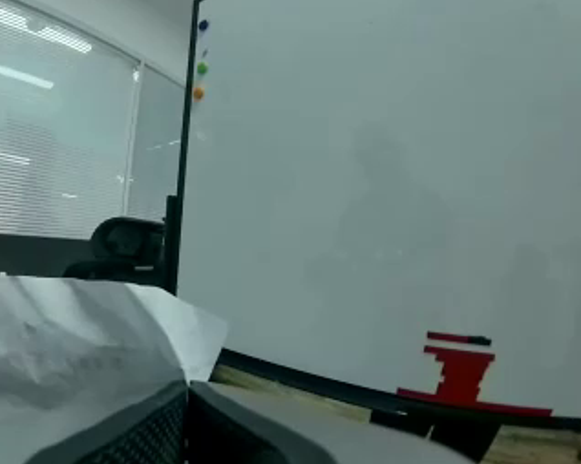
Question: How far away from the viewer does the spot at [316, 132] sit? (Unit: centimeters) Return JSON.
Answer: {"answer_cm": 48.6}

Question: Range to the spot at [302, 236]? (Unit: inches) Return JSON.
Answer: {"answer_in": 19.0}

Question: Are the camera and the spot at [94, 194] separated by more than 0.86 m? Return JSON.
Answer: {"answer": true}

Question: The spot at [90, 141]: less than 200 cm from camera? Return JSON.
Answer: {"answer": true}

